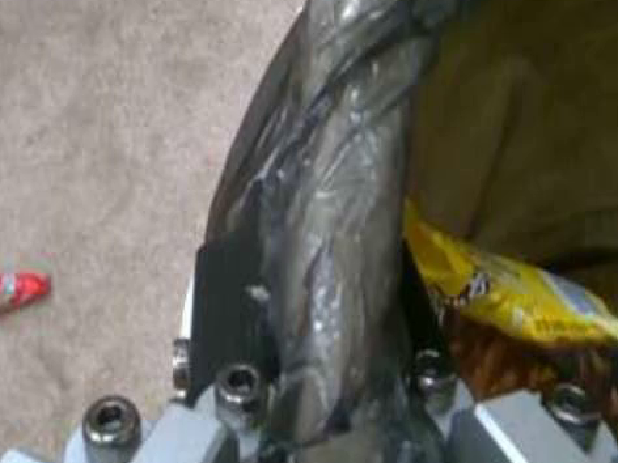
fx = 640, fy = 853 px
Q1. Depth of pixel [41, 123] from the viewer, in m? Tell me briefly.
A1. Maybe 0.668 m.

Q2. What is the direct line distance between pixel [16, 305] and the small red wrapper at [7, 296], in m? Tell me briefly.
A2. Roughly 0.010 m in a straight line.

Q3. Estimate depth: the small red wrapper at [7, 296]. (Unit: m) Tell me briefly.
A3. About 0.543 m.

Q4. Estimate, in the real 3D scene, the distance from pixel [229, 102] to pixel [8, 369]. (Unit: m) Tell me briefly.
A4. Around 0.318 m.

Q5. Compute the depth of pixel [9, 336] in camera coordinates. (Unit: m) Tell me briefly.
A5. Looks like 0.531 m.

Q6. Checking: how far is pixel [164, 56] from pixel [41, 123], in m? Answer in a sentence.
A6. I get 0.154 m.

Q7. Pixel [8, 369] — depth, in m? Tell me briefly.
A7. About 0.515 m from the camera.

